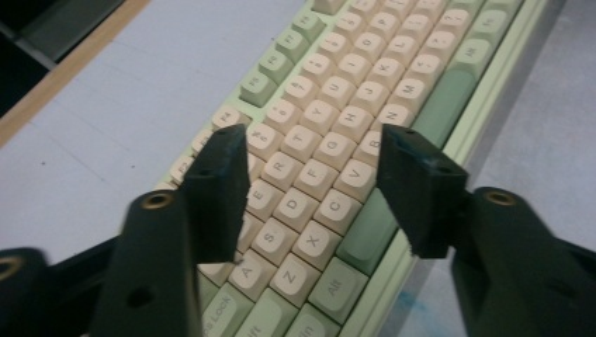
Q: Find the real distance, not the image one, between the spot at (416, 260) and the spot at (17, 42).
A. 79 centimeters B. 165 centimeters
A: B.
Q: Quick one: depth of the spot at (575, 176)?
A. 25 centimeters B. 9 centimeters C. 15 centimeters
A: C.
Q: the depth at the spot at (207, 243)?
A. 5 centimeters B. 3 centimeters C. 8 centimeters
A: C.
